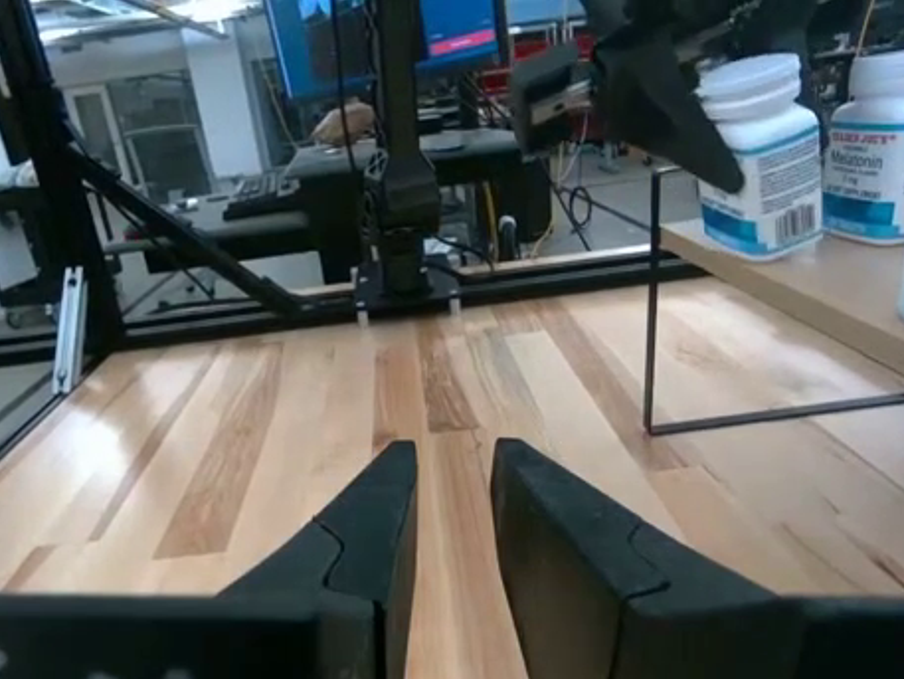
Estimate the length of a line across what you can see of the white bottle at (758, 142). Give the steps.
Physical span ≈ 8.9 cm
Edges: (756, 58), (761, 260)
Apparent span = √((761 − 756)² + (260 − 58)²) = 202 px
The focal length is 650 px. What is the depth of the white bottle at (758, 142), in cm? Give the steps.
Depth = focal length × physical span / apparent span = 650 × 8.9 / 202 = 28.6 cm
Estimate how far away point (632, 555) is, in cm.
6.7
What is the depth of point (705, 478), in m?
0.393
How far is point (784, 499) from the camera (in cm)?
36.6
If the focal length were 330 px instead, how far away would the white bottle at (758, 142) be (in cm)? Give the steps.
Depth = focal length × physical span / apparent span = 330 × 8.9 / 202 = 14.5 cm
